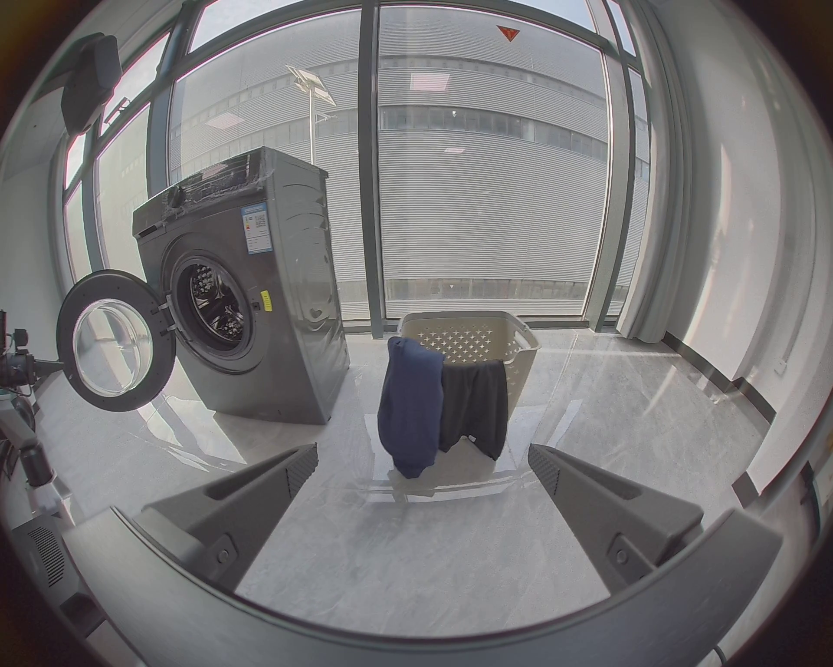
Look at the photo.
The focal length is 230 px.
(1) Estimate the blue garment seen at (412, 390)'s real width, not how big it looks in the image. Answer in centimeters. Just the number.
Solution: 15.2
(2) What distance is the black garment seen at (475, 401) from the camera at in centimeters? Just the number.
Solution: 55.0
